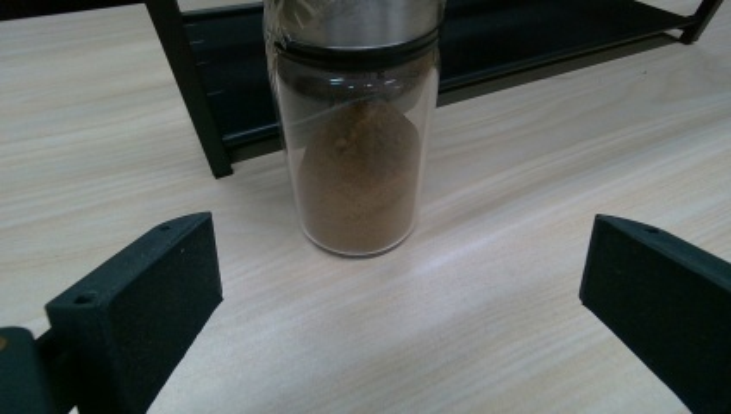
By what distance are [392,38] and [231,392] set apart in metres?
0.154

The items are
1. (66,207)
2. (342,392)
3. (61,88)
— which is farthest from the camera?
(61,88)

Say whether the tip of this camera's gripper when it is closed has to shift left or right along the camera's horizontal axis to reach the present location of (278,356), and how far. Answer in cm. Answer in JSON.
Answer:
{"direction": "left", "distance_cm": 4.9}

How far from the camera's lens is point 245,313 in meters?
0.182

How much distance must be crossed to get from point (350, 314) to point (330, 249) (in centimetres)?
3.8

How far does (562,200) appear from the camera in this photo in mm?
234

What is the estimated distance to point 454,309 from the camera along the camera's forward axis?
0.606 feet

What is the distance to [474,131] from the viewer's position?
11.23 inches

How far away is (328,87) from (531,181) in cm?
16.6

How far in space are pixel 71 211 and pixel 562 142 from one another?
0.331 m

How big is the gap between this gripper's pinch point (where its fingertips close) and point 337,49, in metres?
0.067

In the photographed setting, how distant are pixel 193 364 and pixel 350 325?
0.235 feet

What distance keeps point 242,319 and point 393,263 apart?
0.082m

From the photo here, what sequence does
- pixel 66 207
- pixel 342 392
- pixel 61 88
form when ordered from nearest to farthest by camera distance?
pixel 342 392, pixel 66 207, pixel 61 88

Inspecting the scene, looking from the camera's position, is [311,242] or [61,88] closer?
[311,242]

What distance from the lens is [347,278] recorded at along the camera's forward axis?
0.644 ft

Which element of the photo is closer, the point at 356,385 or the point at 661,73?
the point at 356,385

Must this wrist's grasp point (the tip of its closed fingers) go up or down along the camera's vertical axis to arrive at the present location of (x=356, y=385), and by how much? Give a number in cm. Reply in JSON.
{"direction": "down", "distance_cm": 6.9}

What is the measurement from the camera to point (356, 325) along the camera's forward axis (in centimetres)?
17.9

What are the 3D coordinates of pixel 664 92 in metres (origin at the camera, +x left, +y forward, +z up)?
(-0.263, 0.327, 0.101)

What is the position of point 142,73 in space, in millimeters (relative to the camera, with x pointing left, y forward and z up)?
(207, 345, 124)

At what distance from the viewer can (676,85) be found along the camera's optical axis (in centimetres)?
33.5

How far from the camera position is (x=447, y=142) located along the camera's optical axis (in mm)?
276

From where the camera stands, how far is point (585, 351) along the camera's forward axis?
6.75 inches

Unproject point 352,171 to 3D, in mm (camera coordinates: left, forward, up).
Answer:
(6, 163, 16)

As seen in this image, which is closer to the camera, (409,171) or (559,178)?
(409,171)

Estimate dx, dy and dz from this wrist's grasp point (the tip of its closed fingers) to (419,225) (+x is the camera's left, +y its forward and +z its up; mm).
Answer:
(-22, 107, -3)
